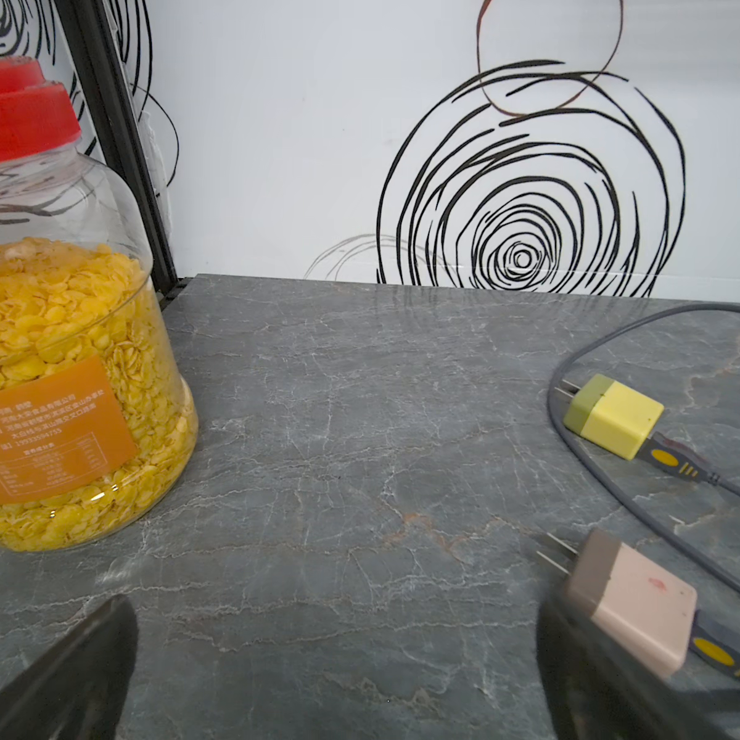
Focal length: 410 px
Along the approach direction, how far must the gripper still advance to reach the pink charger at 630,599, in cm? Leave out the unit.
5.6

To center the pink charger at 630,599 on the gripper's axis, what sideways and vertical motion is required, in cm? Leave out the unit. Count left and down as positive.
[-12.6, 7.4]

